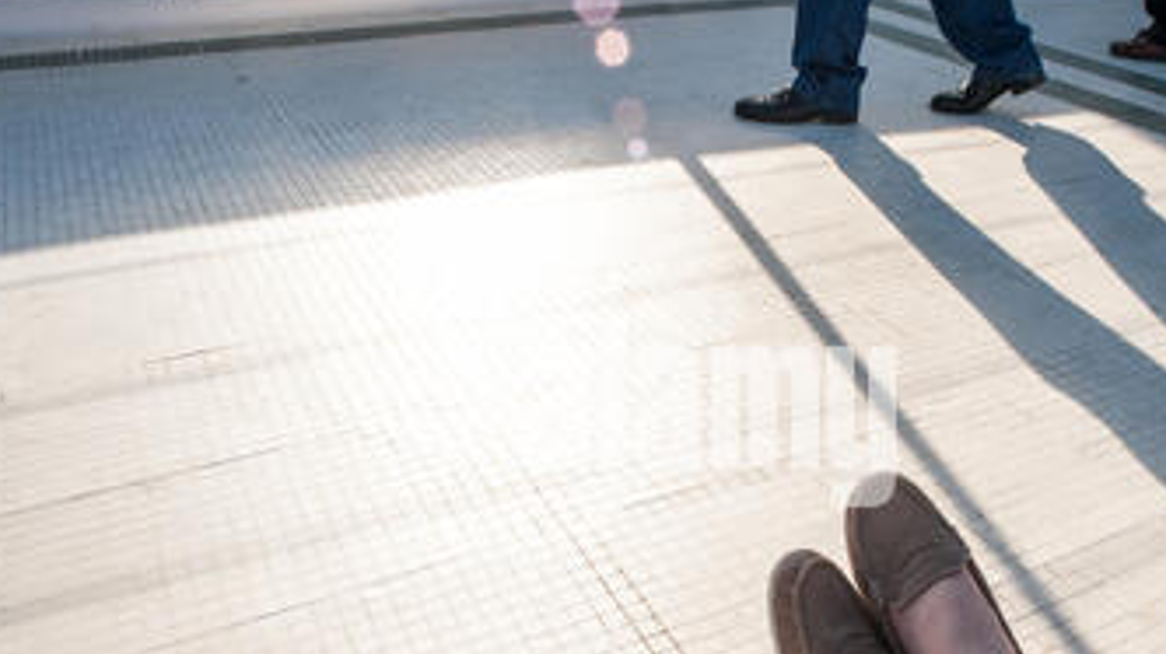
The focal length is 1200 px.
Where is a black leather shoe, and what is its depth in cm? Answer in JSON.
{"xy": [786, 110], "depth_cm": 272.7}
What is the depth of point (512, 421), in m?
1.638
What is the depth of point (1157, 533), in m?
1.465
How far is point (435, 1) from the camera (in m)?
3.560
